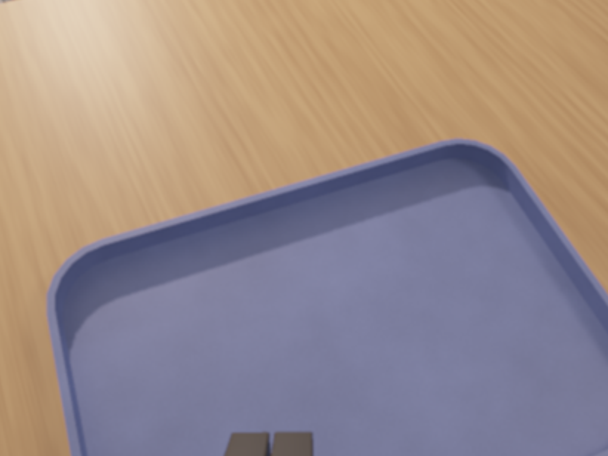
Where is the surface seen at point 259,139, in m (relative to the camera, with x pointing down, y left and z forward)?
(-0.043, 0.021, 0.309)

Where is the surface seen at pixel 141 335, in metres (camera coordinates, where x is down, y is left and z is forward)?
(0.041, 0.062, 0.250)

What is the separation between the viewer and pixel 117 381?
0.241 m

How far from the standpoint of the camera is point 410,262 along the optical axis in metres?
0.271

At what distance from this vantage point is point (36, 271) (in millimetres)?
267

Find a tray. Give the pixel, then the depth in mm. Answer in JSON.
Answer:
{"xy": [346, 345], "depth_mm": 251}

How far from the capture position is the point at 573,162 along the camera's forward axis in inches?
12.14

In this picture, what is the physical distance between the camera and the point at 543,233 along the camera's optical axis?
0.911 feet

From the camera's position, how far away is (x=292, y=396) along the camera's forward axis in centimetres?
23.9

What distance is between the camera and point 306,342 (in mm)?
251

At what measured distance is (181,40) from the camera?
0.345 metres

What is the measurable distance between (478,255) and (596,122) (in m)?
0.112
